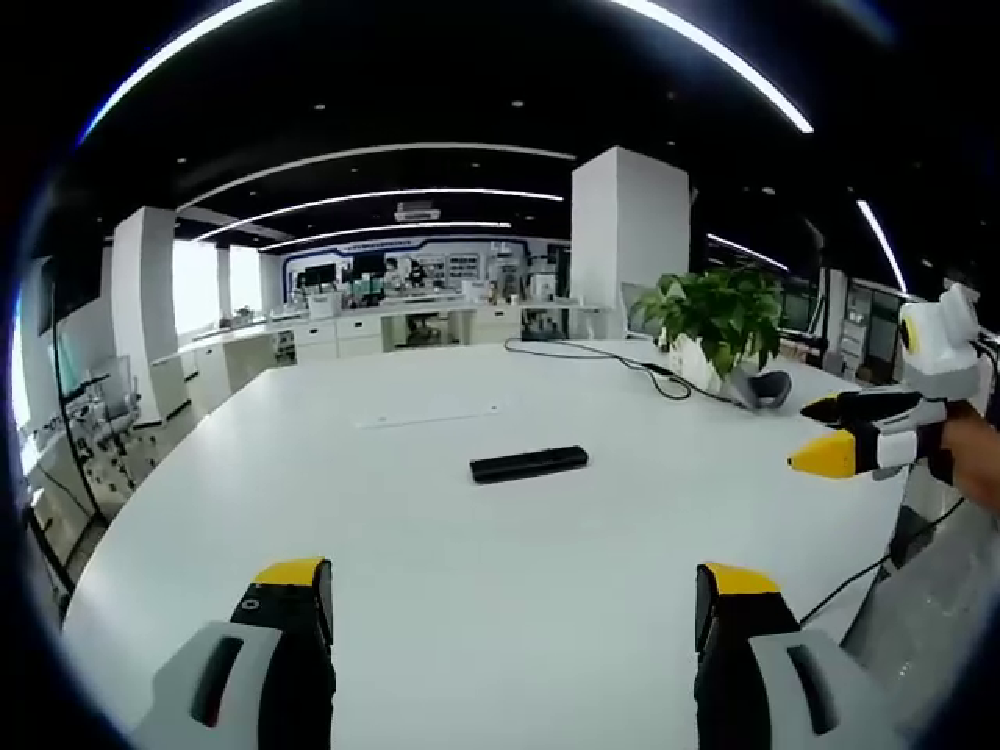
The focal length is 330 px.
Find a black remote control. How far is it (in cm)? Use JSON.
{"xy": [527, 464], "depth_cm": 40.5}
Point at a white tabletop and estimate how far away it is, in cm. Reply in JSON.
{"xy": [436, 592], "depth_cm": 23.1}
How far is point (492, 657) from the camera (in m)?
0.179
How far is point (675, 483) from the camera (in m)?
0.377
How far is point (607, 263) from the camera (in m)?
3.159
